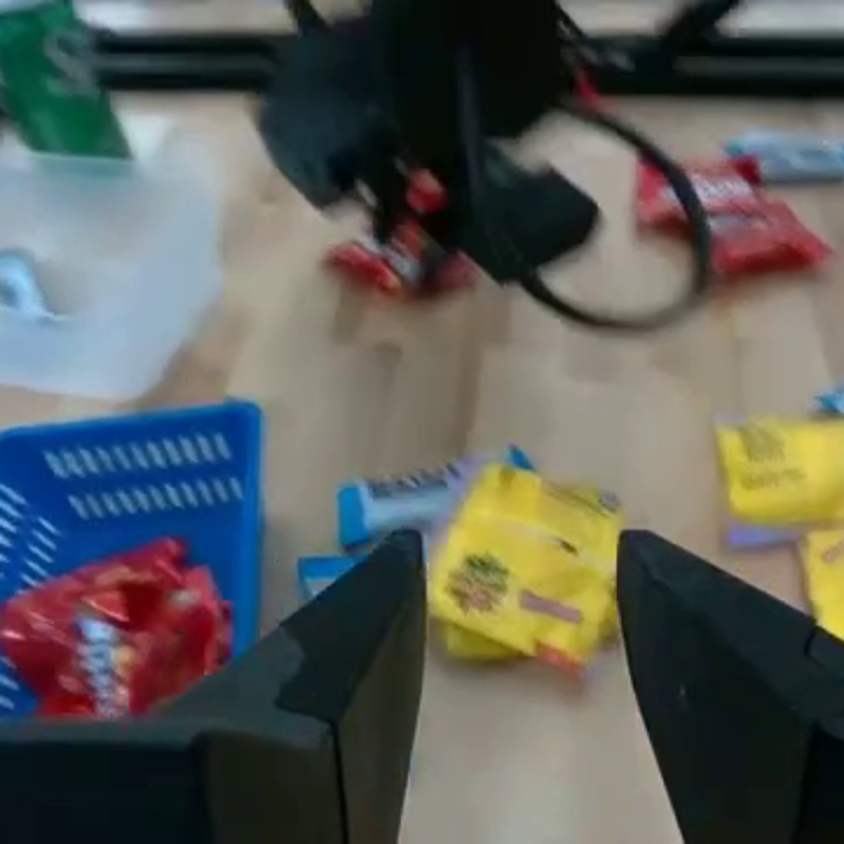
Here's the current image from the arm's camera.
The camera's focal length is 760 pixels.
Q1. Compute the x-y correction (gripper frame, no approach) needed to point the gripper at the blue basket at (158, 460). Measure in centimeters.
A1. To line the gripper up with the blue basket at (158, 460) in its own frame, it should move 13.6 centimeters to the left and 6.7 centimeters down.

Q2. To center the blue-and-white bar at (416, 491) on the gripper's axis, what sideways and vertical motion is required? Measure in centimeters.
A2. You'd move 2.8 centimeters to the left and 8.4 centimeters down.

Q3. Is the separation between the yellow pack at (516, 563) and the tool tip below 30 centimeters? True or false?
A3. true

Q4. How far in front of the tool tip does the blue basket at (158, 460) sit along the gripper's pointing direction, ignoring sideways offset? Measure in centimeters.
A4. Close to 20.0 centimeters.

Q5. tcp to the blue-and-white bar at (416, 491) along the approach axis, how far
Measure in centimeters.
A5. Around 20.9 centimeters forward.

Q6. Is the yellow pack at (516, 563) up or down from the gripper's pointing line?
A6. In the tool frame, pointing straight at the yellow pack at (516, 563) requires the gripper to move down.

